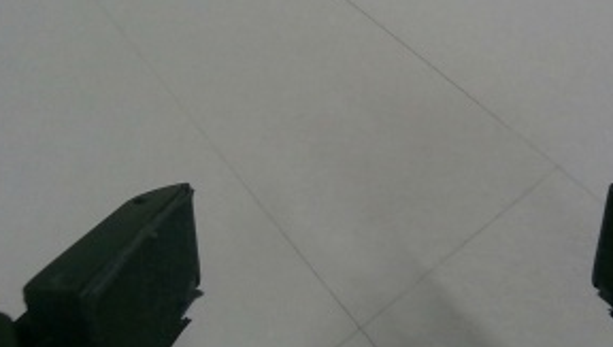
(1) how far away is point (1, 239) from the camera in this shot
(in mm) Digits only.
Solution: 158
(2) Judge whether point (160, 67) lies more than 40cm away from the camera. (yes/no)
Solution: No
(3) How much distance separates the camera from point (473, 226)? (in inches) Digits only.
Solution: 6
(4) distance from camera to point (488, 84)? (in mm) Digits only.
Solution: 187
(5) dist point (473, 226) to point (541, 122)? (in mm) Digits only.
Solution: 57
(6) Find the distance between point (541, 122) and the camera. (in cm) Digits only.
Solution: 17
